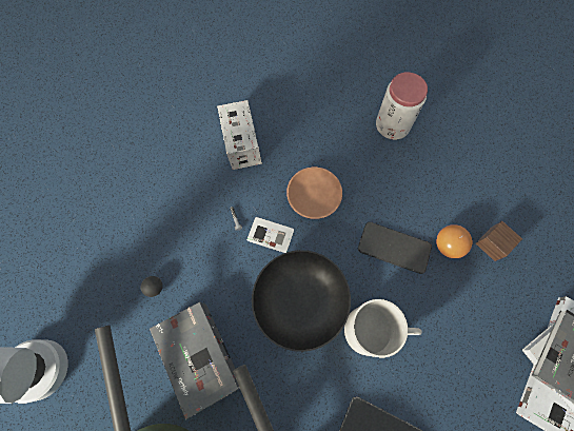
How far is the box at pixel x=195, y=358 from me, looking through this camera? Reply in plain English. -> Approximately 68.9 cm.
At what distance from the camera does the bowl at pixel x=314, y=193 appear? Reply in plain English. -> Roughly 83.7 cm.
How far away from the viewer does point x=555, y=313 sit? Reply in plain English. -> Looks like 73.8 cm.
Guess how far the phone at pixel x=395, y=248 is from the lens. Reply in plain English. -> I'd estimate 79.0 cm.
How much depth separates point x=254, y=242 from point x=370, y=43? Reply in plain English. -> About 15.3 cm.
Q: distance between the bowl at pixel x=314, y=193 and the box at pixel x=195, y=358? Reply in plain English. -> 39.5 cm or so.
What's the depth to point x=348, y=185? Reply in plain English. -> 84.4 cm.
How far from the camera would you say point x=273, y=39 is? Reply in plain English. -> I'd estimate 97.3 cm.
